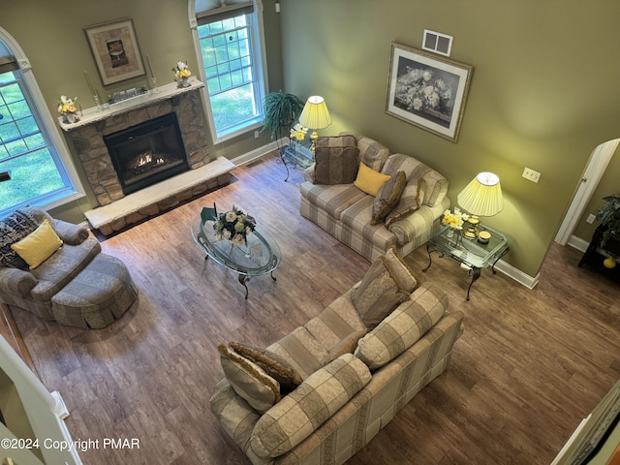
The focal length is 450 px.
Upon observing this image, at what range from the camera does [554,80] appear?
4043mm

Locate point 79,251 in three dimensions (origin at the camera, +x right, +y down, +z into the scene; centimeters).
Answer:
(-254, 21, 499)

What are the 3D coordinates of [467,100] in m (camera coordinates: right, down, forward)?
(1.66, -1.39, 4.77)

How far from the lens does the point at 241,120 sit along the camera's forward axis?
7.06 metres

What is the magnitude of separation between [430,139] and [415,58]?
36.3 inches

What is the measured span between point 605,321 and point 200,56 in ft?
18.8

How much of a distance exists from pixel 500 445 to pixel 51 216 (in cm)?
555

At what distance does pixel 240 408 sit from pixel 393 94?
396cm

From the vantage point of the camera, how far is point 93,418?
4.02m

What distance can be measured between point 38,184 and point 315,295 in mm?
3735

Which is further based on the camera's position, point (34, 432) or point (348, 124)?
point (348, 124)

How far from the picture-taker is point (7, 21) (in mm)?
4531

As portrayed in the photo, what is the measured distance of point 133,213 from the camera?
600 cm

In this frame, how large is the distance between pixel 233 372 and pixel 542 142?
3.53 meters

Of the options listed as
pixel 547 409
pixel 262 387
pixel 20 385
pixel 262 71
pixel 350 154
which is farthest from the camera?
pixel 262 71

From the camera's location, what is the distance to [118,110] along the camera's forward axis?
18.1 ft

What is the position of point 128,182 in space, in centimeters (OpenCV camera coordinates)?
(-248, -68, 618)

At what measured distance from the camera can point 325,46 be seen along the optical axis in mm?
6016

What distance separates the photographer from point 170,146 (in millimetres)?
6449

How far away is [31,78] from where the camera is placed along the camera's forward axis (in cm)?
489

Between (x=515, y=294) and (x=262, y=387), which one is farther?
(x=515, y=294)

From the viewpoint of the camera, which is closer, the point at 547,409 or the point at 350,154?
the point at 547,409

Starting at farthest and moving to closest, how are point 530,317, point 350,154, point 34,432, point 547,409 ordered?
point 350,154 → point 530,317 → point 547,409 → point 34,432
